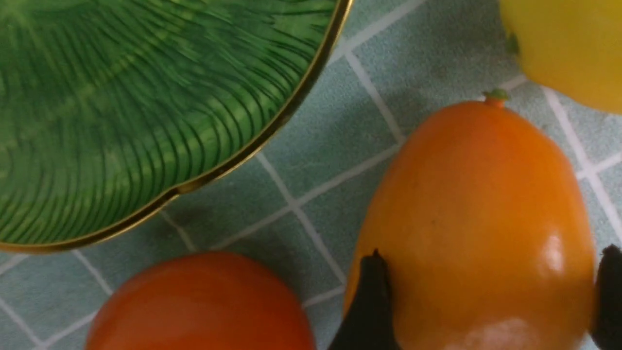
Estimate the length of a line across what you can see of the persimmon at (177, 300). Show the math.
True size ≈ 6.3 cm
Edges: (109, 300), (298, 300)
Size in pixels = 298 - 109 = 189 px
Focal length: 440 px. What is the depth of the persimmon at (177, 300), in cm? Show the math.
Depth = focal length · true size / size in pixels = 440 · 6.3 / 189 = 14.7 cm
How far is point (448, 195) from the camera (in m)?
0.11
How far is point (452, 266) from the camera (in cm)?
10.5
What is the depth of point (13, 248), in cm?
15.4
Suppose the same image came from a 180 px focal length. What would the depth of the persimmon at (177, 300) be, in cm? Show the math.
Depth = focal length · true size / size in pixels = 180 · 6.3 / 189 = 6.0 cm
